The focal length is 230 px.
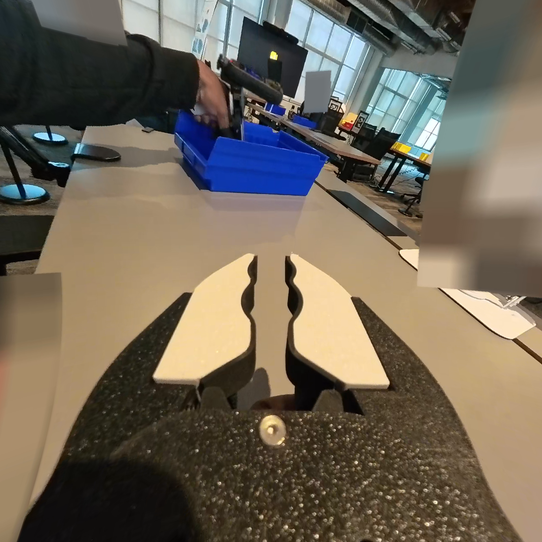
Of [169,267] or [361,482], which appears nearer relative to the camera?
[361,482]

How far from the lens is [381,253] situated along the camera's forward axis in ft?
1.501

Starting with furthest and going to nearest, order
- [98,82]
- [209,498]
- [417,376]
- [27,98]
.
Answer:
1. [98,82]
2. [27,98]
3. [417,376]
4. [209,498]

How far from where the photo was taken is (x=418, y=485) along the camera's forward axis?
1.63 inches

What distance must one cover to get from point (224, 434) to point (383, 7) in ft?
23.321

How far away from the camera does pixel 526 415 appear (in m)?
0.249

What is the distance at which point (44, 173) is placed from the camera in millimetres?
410

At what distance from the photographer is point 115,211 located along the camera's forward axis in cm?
31.2

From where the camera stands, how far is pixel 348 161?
2.640 meters

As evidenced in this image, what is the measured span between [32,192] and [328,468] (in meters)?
2.121

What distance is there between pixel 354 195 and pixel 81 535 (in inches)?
32.53

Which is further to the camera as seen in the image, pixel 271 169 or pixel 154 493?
pixel 271 169

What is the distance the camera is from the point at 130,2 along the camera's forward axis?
14.524 feet

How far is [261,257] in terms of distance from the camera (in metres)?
0.329

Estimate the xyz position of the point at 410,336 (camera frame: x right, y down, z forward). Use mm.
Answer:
(179, 84, 293)

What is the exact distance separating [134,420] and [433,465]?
0.210 feet

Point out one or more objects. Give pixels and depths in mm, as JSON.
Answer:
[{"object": "blue bin", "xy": [258, 173], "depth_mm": 469}, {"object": "dark sleeve", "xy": [88, 79], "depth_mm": 283}, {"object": "grey desk", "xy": [146, 234], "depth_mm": 294}]

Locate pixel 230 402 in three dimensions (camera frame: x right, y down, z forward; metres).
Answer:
(-0.031, 0.100, 0.173)
